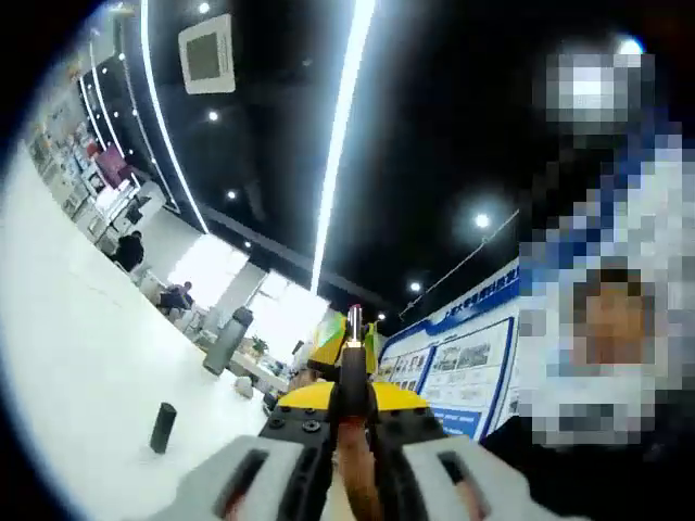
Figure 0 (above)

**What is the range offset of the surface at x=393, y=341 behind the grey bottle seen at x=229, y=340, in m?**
3.66 m

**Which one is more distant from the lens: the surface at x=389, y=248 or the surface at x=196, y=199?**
The surface at x=196, y=199

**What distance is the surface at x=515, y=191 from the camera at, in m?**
1.61 m

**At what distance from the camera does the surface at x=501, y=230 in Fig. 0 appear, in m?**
1.96 m

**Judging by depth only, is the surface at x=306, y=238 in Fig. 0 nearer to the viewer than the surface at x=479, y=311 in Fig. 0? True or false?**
False

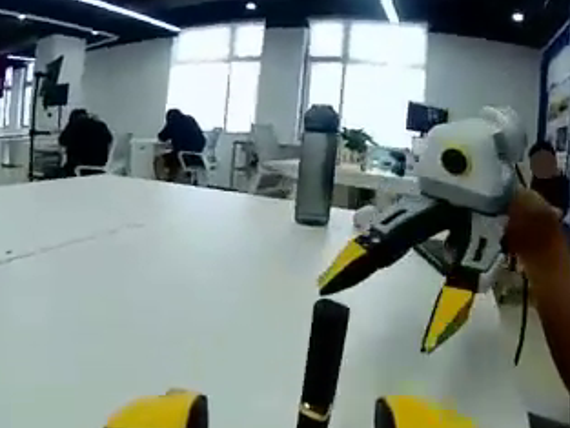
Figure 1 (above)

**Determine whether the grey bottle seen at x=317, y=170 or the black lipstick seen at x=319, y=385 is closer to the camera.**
The black lipstick

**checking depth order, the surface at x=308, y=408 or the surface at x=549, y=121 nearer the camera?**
The surface at x=308, y=408

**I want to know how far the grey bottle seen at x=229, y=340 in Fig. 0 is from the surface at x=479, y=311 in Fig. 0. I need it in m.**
2.27 m

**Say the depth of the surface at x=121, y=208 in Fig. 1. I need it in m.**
0.76 m

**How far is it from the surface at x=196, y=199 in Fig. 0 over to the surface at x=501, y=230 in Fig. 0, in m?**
5.52 m

